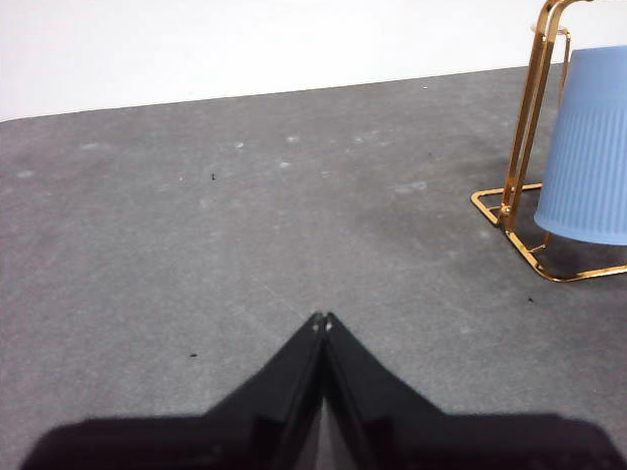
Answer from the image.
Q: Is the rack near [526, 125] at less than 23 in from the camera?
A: Yep
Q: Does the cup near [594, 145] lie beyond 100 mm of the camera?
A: Yep
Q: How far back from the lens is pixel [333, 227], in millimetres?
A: 382 mm or so.
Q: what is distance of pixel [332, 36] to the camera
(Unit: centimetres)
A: The camera is 67.4 cm from pixel [332, 36].
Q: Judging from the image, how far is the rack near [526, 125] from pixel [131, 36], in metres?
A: About 0.540 m apart.
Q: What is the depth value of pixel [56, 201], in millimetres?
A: That's 452 mm.
